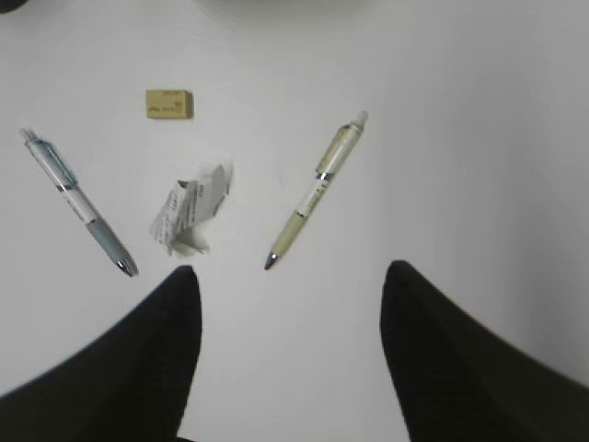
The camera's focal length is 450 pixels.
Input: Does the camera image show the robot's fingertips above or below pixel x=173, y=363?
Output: The robot's fingertips appear above pixel x=173, y=363 in the camera image.
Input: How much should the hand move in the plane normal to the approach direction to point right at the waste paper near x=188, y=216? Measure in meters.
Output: Shift 0.076 m to the left and 0.078 m down.
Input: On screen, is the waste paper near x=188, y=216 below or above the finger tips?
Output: In the frame, the waste paper near x=188, y=216 is above the finger tips.
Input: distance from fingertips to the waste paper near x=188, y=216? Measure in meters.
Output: Estimated at 0.240 m.
